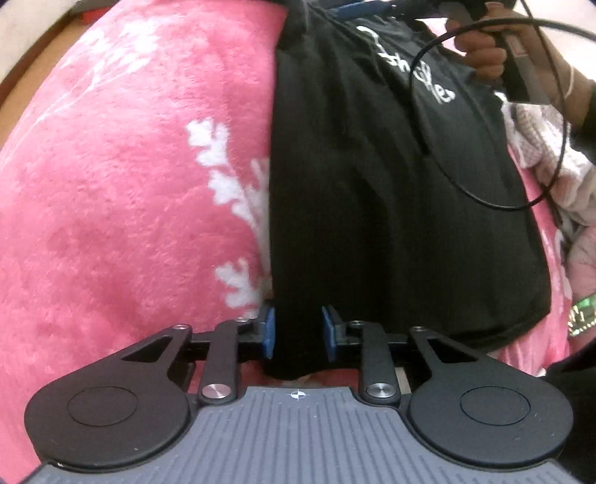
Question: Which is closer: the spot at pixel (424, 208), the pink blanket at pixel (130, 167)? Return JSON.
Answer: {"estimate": "pink blanket at pixel (130, 167)"}

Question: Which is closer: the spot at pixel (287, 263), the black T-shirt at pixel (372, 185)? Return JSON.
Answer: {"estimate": "spot at pixel (287, 263)"}

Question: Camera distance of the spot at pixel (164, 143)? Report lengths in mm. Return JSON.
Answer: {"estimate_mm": 141}

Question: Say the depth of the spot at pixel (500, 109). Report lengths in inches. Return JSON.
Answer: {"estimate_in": 14.8}

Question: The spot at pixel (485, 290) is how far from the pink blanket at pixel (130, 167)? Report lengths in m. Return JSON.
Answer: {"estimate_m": 0.312}

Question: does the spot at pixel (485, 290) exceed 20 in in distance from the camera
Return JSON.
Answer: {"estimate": false}

